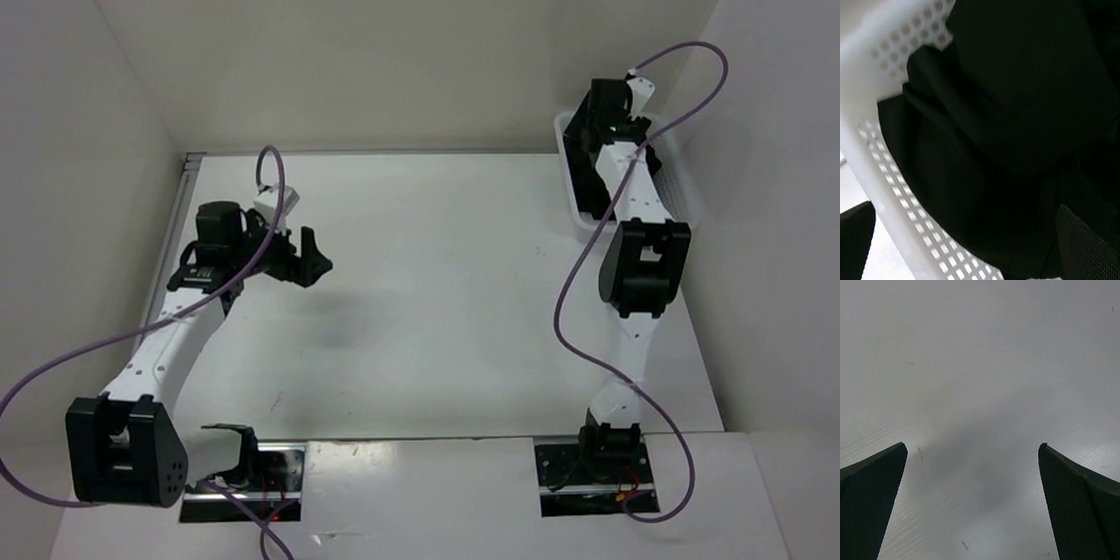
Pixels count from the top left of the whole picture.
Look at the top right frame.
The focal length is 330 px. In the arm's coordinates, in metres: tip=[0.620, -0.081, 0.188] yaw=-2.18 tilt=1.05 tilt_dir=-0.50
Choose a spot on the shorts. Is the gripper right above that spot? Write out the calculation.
Shorts: at (1037, 112)
Spot straight below the gripper: (989, 216)
Error right in the picture ≈ 0.034 m
Error up in the picture ≈ 0.058 m
Picture right, in the arm's axes = (cos(yaw), sin(yaw)) = (cos(-2.18), sin(-2.18)) = (-0.572, -0.820)
Picture up, in the arm's axes = (-sin(yaw), cos(yaw)) = (0.820, -0.572)
Move = error right × picture right + error up × picture up = 0.034 × (-0.572, -0.820) + 0.058 × (0.820, -0.572) = (0.028, -0.061) m
New position = tip + move = (0.620, -0.081) + (0.028, -0.061) = (0.648, -0.142) m
Length of the move = √(0.028² + (-0.061)²) = 0.067 m
Lined up (within 0.02 m)? 0.067 ≥ 0.02, so no
